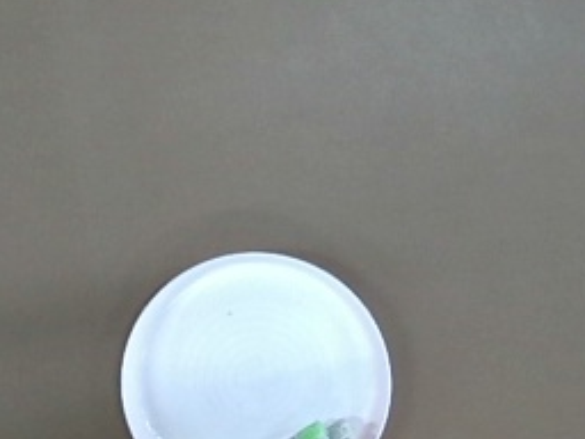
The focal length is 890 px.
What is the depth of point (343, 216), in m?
0.606
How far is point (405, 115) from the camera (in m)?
0.596
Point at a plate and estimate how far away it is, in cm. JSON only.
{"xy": [254, 346], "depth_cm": 61.6}
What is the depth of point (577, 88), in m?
0.592
